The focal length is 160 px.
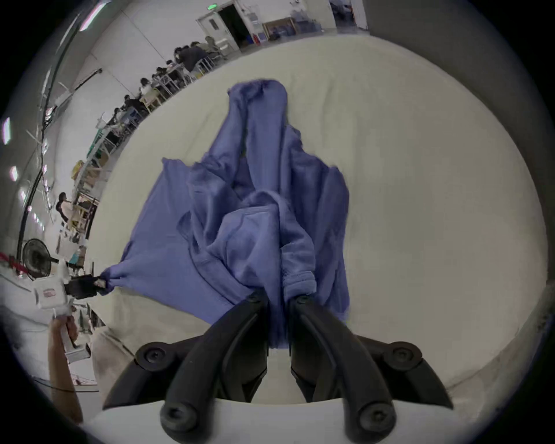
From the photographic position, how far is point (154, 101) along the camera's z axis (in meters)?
3.196
